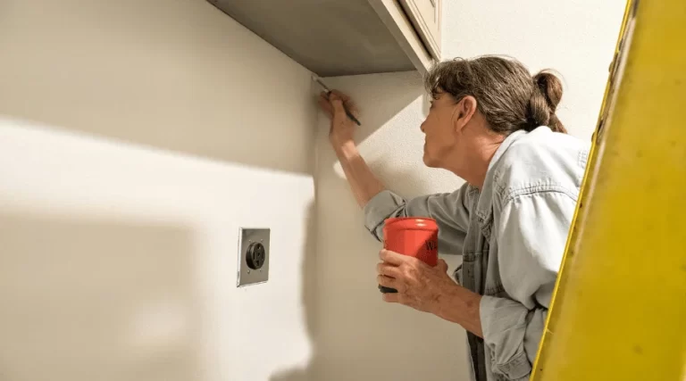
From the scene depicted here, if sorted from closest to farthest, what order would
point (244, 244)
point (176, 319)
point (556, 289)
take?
point (556, 289) → point (176, 319) → point (244, 244)

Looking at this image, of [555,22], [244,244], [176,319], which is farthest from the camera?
[555,22]

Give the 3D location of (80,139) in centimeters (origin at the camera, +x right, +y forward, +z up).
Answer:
(-30, 49, 6)

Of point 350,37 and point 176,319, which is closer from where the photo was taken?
point 176,319

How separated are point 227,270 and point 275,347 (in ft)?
0.80

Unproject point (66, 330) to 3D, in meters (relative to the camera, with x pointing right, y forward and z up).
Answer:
(-0.30, 0.47, -0.15)

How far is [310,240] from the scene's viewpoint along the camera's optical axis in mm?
1086

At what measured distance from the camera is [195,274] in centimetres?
68

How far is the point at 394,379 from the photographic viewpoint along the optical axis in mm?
1016

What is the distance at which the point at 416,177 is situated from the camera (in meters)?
1.05

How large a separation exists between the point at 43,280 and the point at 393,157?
2.55 feet

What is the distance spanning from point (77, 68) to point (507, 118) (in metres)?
0.69

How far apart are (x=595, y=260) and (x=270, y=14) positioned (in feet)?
2.36

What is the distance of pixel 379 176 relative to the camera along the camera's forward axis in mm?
1071

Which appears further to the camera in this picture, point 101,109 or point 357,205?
point 357,205

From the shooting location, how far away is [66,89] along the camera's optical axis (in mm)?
479

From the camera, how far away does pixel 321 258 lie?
1104mm

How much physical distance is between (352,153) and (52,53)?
0.70m

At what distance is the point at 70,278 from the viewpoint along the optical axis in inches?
18.7

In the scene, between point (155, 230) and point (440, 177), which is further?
point (440, 177)

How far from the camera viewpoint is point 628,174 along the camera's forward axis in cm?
20

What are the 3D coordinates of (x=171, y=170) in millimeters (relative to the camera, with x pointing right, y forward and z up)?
(-251, 635, 29)

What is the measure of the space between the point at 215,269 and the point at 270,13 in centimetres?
46
